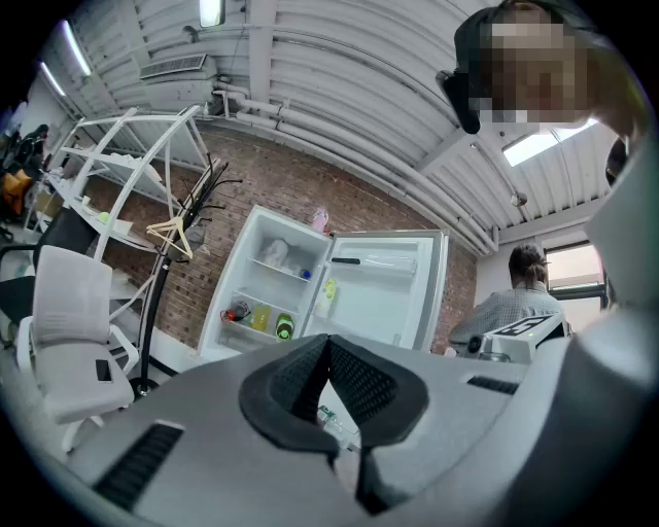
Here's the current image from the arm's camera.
measured depth of the yellow container at <261, 320> - 0.845m.
the fridge at <271, 283> z distance from camera - 1.127m.
lens-to-green bottle at <283, 328> distance - 0.826m.
distance camera to the white bag at <275, 251> - 0.991m.
